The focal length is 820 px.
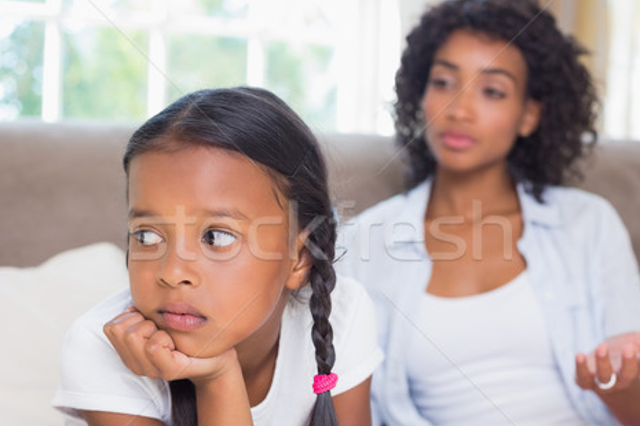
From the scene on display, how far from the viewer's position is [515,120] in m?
1.45

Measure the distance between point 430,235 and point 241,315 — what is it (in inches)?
25.7

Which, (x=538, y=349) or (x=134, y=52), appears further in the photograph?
(x=134, y=52)

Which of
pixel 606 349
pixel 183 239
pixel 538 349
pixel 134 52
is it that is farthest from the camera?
pixel 134 52

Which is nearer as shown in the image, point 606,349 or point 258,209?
point 258,209

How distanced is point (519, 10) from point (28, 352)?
99 centimetres

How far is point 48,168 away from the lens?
4.66ft

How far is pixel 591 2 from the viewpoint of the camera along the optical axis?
2934mm

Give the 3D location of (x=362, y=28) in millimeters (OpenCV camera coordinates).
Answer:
(159, -690, 3064)

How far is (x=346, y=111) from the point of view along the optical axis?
3.08m

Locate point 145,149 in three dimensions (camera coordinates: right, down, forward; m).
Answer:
(-0.19, -0.07, 0.88)

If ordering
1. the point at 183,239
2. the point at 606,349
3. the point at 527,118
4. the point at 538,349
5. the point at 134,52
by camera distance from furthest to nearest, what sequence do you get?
the point at 134,52 → the point at 527,118 → the point at 538,349 → the point at 606,349 → the point at 183,239

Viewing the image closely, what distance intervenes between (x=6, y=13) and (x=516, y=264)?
217 cm

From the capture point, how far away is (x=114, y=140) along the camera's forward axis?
1.47 meters

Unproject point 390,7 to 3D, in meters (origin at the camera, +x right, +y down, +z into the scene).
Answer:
(0.26, -0.77, 3.07)

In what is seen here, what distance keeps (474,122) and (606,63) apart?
5.83 ft

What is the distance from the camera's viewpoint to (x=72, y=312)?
4.01ft

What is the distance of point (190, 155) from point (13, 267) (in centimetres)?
63

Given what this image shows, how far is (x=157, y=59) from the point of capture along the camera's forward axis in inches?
117

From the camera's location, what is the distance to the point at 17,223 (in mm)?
1365

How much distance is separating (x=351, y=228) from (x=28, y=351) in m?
0.54

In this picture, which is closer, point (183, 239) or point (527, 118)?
point (183, 239)

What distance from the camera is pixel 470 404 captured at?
1253 mm
